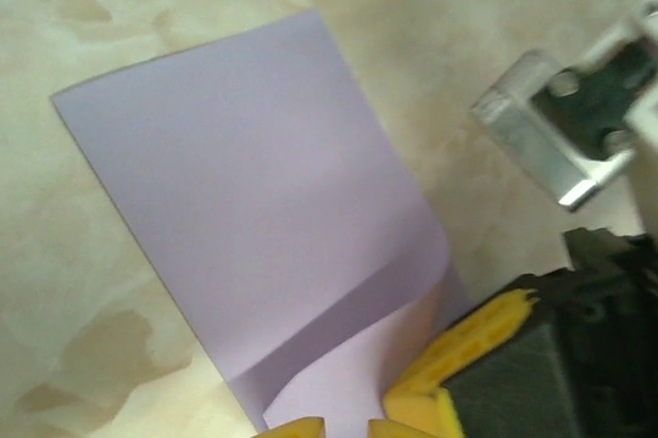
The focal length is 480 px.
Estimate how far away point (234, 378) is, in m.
0.154
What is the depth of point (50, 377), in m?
0.134
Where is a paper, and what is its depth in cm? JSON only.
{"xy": [241, 153], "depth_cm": 16.2}
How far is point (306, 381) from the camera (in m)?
0.164
